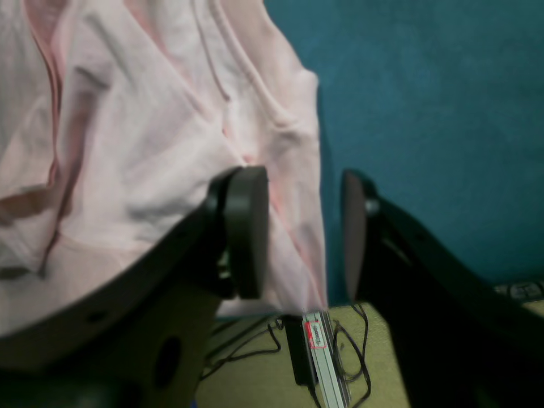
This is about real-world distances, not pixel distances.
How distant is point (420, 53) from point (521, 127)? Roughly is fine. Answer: I'd say 51 millimetres.
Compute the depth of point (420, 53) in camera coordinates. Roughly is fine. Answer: Maybe 127 millimetres.
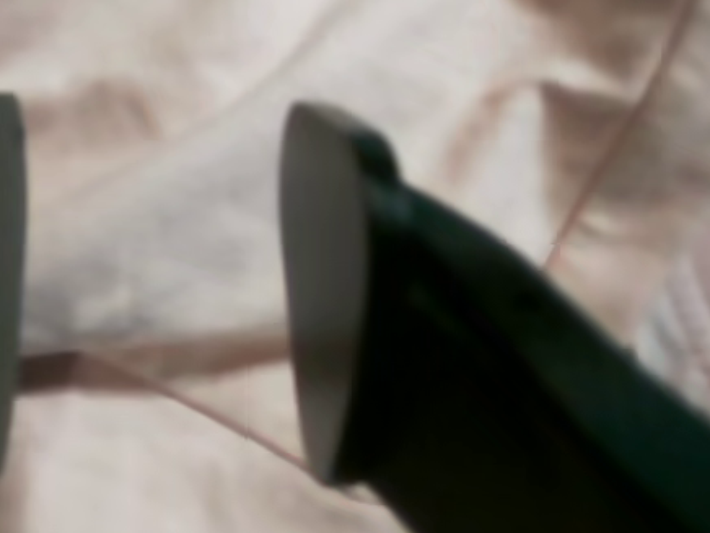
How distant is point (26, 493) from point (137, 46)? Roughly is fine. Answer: I'd say 87 millimetres.
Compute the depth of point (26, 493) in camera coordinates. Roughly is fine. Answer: Maybe 157 millimetres.
